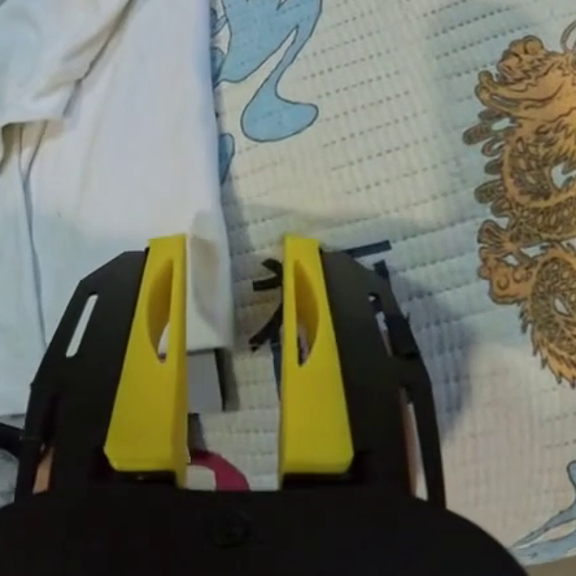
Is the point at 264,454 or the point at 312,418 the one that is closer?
the point at 312,418

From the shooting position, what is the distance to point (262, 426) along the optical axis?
0.195 m

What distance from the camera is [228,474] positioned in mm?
201

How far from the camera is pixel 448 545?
48mm

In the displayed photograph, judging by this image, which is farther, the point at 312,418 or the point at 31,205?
the point at 31,205

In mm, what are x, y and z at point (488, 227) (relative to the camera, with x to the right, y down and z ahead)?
(93, -25, 155)

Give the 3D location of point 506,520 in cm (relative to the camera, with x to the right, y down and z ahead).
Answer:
(12.0, 12.5, 15.7)

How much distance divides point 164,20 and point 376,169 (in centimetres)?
18.5

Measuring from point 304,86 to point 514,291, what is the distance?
0.147 meters

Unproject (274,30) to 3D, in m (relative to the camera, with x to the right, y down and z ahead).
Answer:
(-0.004, -0.152, 0.184)

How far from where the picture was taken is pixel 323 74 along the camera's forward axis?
0.176 metres

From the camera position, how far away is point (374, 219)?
0.563 feet

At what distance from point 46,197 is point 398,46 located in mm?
276

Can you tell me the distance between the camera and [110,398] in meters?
0.068

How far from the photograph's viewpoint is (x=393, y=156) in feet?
0.546

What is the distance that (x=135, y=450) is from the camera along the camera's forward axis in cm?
6.1

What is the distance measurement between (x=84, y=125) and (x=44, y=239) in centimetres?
9.7

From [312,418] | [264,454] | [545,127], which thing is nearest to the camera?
[312,418]

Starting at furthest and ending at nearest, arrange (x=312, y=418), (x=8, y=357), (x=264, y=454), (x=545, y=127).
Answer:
(x=8, y=357) > (x=264, y=454) > (x=545, y=127) > (x=312, y=418)

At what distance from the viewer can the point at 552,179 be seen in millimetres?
141

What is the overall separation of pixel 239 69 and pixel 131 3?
0.435 ft

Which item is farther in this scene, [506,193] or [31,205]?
[31,205]

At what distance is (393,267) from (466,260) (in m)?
0.034
